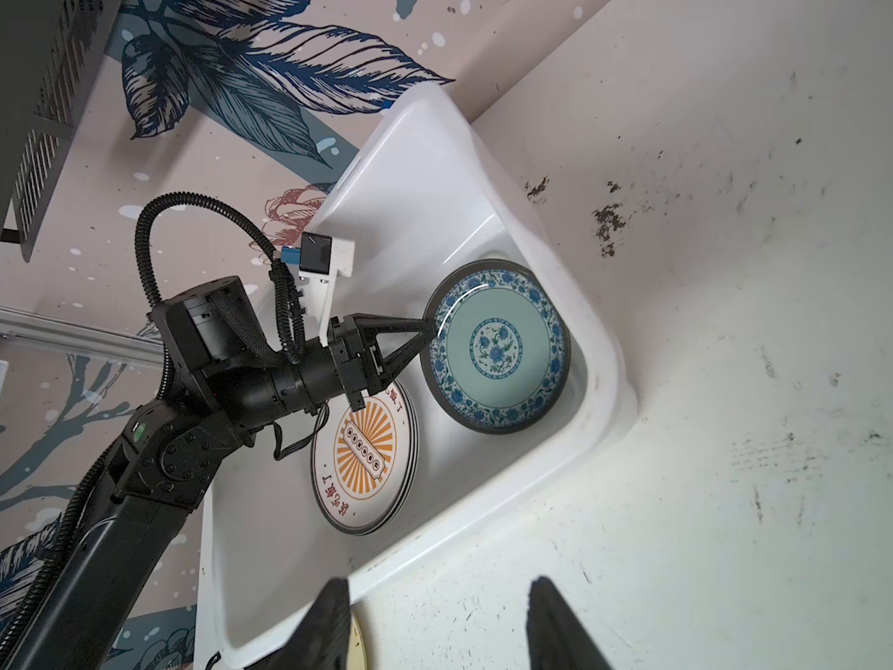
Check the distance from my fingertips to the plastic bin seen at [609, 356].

139 mm

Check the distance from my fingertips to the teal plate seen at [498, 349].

303 mm

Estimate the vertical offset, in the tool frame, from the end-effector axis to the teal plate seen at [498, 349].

down 77 mm

